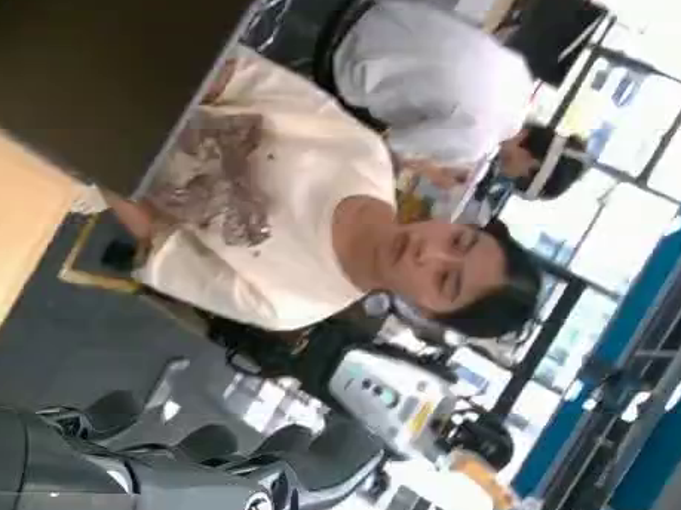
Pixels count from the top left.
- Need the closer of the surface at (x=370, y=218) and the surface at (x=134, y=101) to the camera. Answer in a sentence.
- The surface at (x=134, y=101) sits closer.
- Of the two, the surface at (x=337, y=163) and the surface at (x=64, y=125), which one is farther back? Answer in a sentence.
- That's the surface at (x=337, y=163).
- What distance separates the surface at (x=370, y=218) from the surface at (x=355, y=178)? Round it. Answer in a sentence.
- It's about 7 cm.
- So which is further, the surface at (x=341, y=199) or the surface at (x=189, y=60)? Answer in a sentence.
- The surface at (x=341, y=199) is farther.
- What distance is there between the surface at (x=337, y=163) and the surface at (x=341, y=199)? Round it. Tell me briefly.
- Around 6 cm, point to point.
